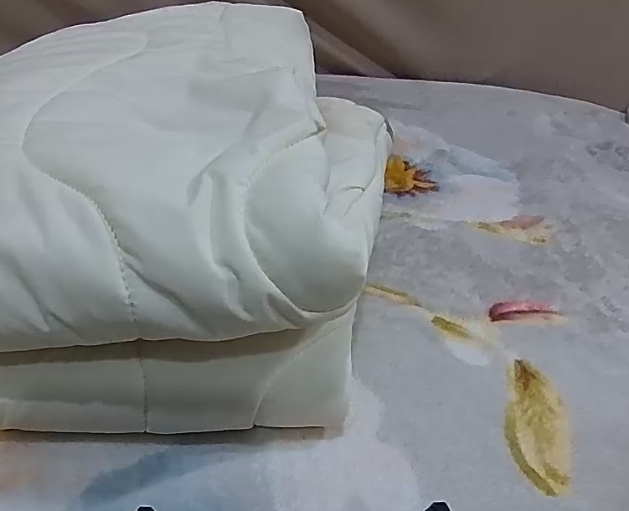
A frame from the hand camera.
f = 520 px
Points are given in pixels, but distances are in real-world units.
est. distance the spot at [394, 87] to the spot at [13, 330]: 47.4cm
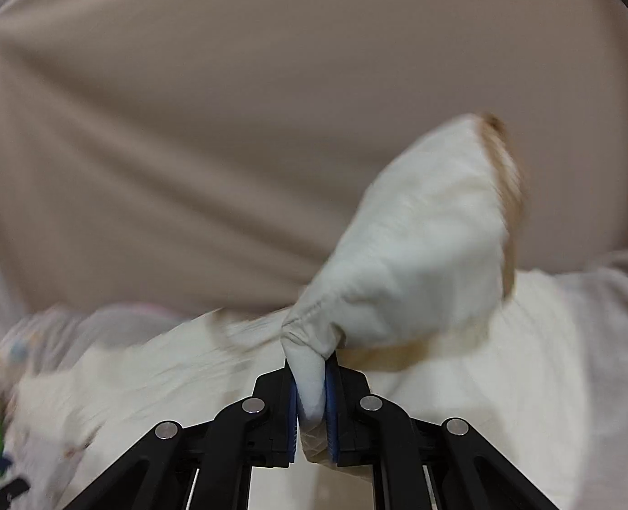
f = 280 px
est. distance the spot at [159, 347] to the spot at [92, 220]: 23.2cm
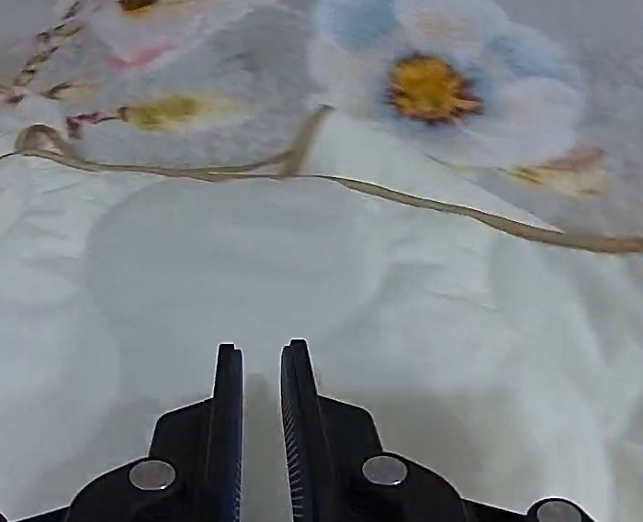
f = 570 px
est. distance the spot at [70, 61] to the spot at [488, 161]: 29.0cm
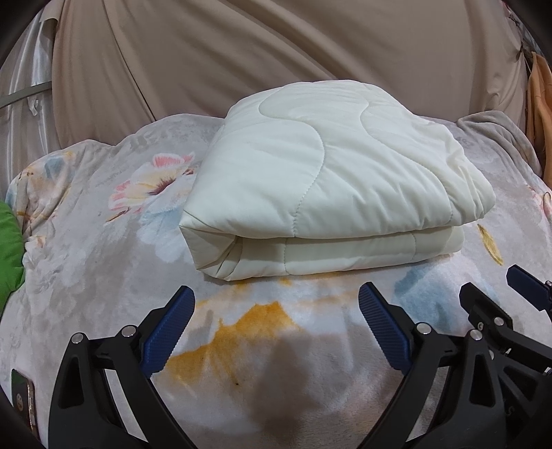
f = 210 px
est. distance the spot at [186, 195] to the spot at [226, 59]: 34.9cm
